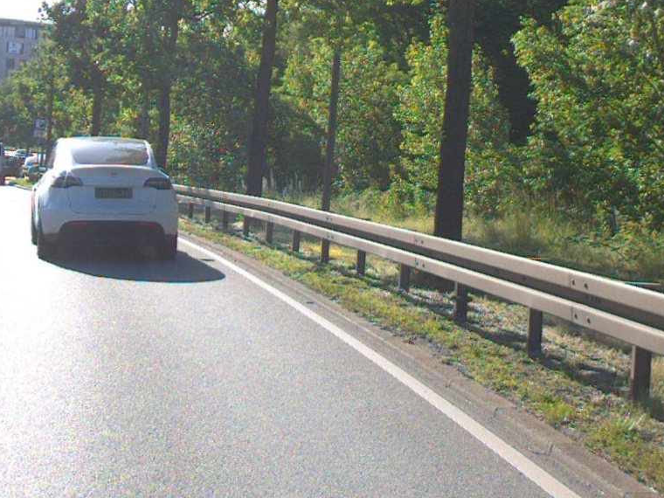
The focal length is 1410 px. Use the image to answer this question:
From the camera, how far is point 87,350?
10.4 metres

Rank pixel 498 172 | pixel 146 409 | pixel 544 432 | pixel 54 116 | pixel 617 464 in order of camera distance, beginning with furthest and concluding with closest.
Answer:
pixel 54 116 → pixel 498 172 → pixel 146 409 → pixel 544 432 → pixel 617 464

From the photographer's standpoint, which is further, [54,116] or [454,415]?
[54,116]

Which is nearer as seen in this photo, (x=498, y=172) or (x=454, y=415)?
(x=454, y=415)

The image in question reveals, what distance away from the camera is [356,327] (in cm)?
1220

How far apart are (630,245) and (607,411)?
13.7m

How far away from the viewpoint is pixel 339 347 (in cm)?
1095

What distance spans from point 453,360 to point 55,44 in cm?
4200

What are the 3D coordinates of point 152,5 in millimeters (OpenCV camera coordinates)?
(-4681, -6049, 36369)

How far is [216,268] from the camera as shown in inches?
704

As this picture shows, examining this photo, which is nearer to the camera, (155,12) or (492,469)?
(492,469)

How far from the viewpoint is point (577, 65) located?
28.5 meters

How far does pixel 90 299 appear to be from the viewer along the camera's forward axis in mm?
13916

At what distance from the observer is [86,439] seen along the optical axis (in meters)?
7.42

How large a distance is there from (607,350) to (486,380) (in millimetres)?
2108

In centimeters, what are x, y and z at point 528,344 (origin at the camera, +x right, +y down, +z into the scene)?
(145, 67, 1073)

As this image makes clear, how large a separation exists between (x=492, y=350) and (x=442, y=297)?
3.51m

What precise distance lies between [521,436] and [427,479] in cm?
117

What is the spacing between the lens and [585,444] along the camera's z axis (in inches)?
287

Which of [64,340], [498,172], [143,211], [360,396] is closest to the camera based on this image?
[360,396]

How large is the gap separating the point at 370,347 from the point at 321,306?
2.79 metres

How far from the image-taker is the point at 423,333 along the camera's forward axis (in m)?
11.2

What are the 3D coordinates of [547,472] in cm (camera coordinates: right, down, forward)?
(102, 100, 691)
